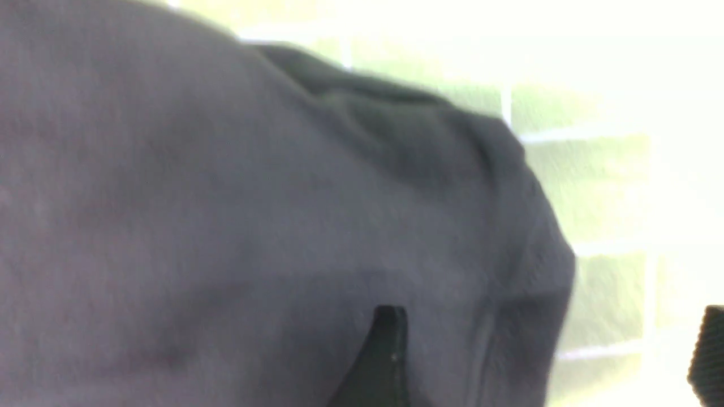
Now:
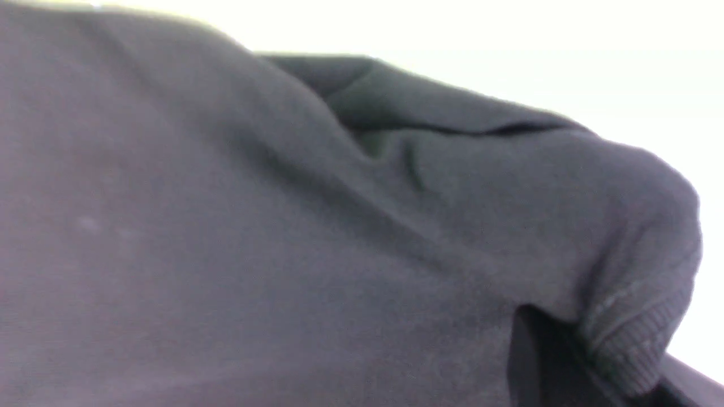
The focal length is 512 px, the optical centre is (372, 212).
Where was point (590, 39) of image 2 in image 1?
out of view
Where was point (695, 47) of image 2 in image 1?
out of view
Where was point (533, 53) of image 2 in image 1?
out of view
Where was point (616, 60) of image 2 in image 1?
out of view
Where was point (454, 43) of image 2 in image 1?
out of view
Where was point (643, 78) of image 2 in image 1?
out of view
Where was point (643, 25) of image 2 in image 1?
out of view
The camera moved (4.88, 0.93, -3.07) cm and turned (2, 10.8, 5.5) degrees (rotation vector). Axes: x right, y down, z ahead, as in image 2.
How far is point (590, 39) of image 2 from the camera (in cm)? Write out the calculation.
Same point in image 1: out of view, so can't triangulate
Depth ≈ 20.5 cm
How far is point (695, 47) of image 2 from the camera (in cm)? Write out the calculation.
Same point in image 1: out of view, so can't triangulate
Depth ≈ 21.8 cm
